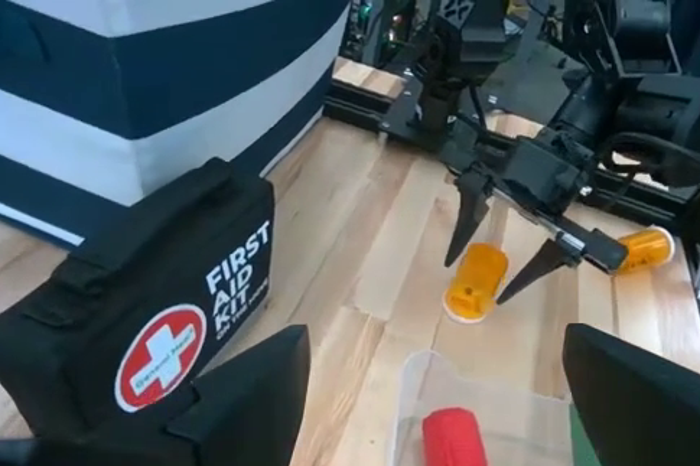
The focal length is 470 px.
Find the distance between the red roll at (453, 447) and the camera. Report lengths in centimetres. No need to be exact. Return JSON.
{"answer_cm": 31}
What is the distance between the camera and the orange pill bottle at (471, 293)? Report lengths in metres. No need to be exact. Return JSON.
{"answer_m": 0.43}
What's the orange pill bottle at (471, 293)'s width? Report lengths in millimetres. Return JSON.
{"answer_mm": 40}
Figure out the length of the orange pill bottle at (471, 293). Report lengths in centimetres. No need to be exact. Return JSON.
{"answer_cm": 8}
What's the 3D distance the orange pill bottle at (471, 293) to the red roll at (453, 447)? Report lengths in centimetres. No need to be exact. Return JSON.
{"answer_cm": 15}
